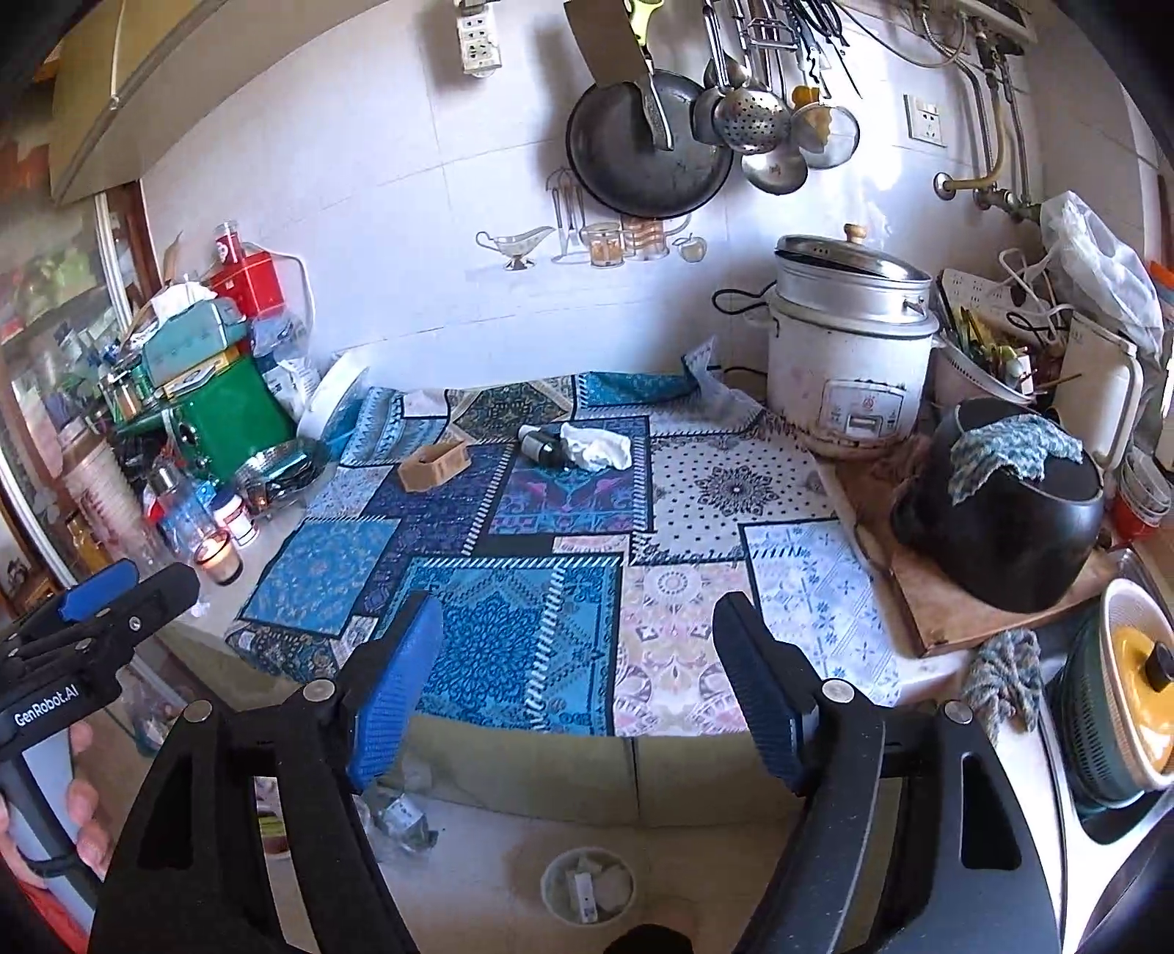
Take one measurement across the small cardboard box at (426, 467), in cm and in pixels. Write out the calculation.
Real size ≈ 11.0 cm
Endpoints: (400, 479), (467, 450)
Size in pixels = √((467 - 400)² + (479 - 450)²) = 73 px
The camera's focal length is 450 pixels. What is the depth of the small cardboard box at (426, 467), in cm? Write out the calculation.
Depth = focal length × real size / size in pixels = 450 × 11.0 / 73 = 67.8 cm
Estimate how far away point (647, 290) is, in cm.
67.9
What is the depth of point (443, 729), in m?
0.484
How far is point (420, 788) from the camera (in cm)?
82.1
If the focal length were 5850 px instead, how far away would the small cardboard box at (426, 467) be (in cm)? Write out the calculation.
Depth = focal length × real size / size in pixels = 5850 × 11.0 / 73 = 881.5 cm
